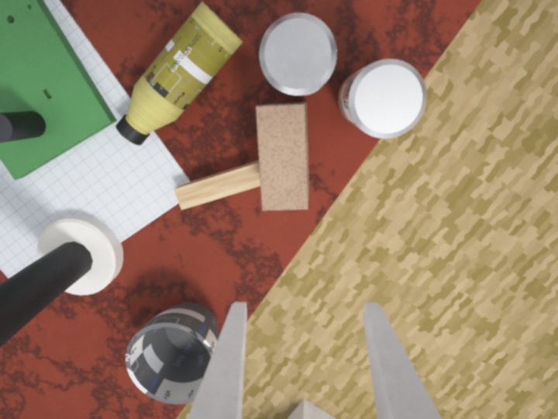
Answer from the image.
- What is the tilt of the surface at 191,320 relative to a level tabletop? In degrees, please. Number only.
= 82
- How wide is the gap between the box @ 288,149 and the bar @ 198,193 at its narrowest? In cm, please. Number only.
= 0.6
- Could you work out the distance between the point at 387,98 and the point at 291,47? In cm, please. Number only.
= 7.3
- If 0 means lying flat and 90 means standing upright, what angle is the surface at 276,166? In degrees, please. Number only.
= 0
